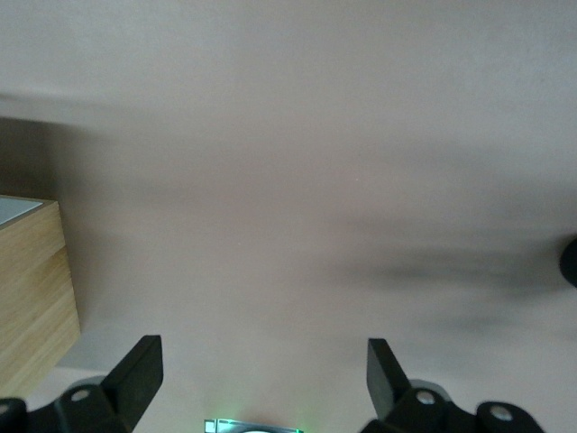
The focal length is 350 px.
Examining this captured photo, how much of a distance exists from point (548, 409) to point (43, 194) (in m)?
0.925

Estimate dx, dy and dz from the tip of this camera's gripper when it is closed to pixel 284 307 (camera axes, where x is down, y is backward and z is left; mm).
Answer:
(86, -406, 0)

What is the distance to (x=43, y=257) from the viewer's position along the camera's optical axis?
0.500 metres

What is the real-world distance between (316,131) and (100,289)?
43.6cm

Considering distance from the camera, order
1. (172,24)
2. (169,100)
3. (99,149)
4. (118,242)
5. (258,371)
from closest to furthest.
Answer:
(172,24) → (169,100) → (99,149) → (118,242) → (258,371)

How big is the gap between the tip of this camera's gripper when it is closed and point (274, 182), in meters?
0.343

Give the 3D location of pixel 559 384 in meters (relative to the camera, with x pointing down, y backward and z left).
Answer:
(0.291, -0.604, -0.468)

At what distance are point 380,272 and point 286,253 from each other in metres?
0.149

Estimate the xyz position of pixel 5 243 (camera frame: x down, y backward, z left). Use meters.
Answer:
(0.031, -0.432, 0.356)

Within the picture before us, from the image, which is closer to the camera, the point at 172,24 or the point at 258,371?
the point at 172,24

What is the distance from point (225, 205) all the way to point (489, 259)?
0.399 m

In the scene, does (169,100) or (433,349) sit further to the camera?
(433,349)

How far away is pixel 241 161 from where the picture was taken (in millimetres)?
480

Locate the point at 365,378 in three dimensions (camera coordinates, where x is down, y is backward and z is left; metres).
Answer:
(0.286, -0.620, -0.133)

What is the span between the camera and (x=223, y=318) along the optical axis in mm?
585

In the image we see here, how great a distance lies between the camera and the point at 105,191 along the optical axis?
506mm

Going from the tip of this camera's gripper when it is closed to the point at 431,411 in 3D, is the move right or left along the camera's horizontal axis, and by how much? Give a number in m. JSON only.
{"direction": "right", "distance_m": 0.051}

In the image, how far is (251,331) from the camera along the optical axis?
0.592 meters

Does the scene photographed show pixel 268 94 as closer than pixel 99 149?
Yes

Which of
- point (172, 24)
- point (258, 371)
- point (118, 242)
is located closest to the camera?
point (172, 24)

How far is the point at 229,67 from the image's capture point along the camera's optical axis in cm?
43.3

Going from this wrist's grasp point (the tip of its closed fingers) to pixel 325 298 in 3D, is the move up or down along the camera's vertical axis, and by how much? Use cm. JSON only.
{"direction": "down", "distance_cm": 6.8}

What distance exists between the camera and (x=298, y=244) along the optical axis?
0.524 metres

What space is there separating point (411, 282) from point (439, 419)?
46.9cm

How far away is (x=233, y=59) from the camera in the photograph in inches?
16.93

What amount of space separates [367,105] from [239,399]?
1.855ft

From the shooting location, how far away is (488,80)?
0.425 metres
